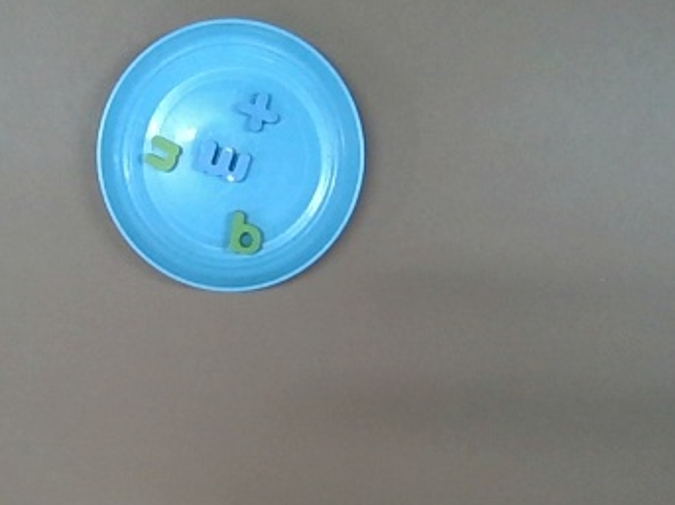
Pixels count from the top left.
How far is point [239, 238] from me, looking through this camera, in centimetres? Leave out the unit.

59.7

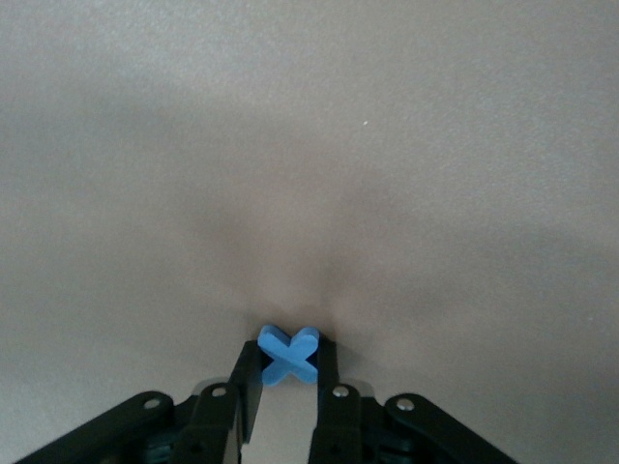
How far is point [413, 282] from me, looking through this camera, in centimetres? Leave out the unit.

14.8

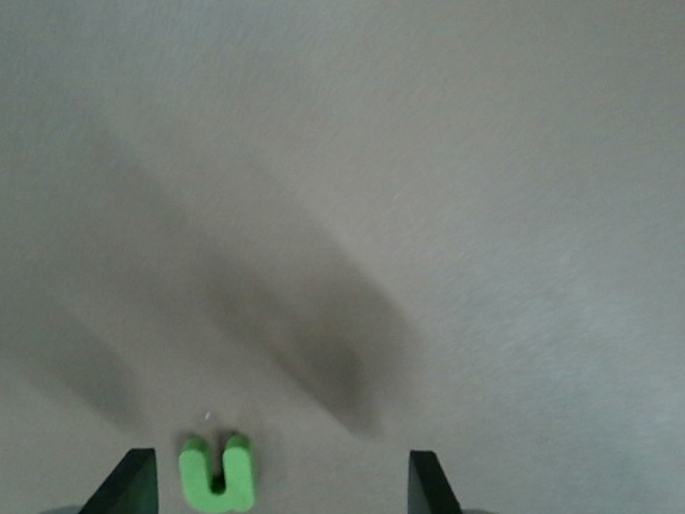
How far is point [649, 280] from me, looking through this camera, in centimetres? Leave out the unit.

17.3

